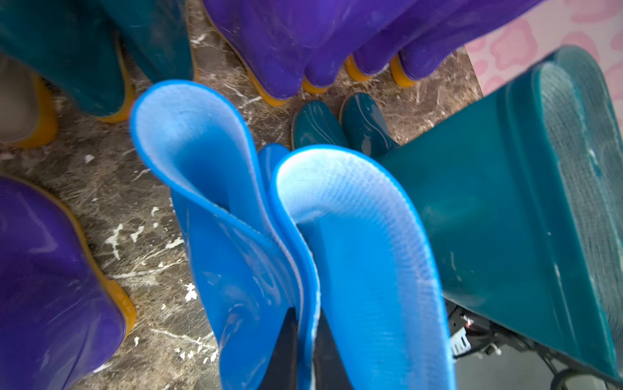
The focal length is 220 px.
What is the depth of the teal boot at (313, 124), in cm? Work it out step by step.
Real span ~ 7.5 cm
Edge pixels: (292, 125), (339, 123)
Span in pixels = sqrt((339 - 292)**2 + (125 - 123)**2) = 47 px
Depth = focal length * real span / span in pixels = 220 * 7.5 / 47 = 35.1 cm
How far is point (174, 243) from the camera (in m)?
0.308
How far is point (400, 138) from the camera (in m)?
0.432
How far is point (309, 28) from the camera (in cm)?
19.8
